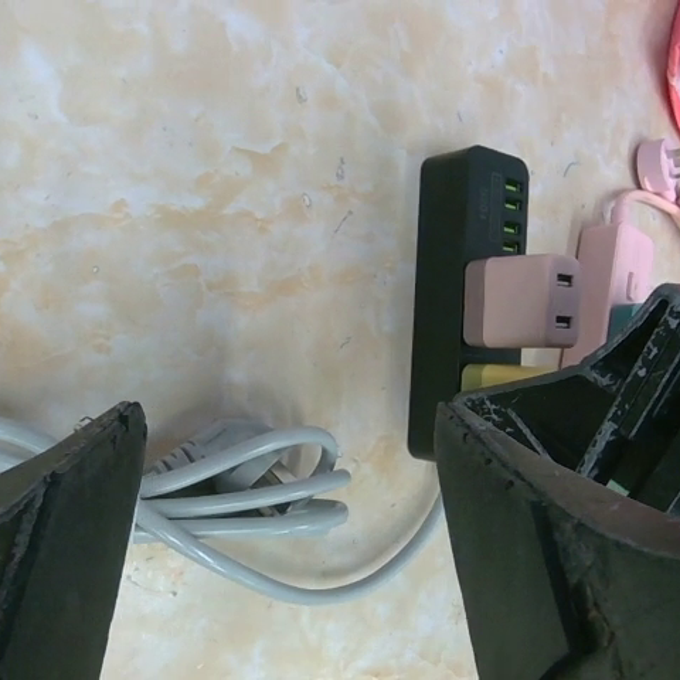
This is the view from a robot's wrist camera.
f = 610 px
gripper has to go right for the black power strip? (yes/no)

yes

how far is the black power strip in front of gripper along the direction its pointing
[millimetres] Number only.

156

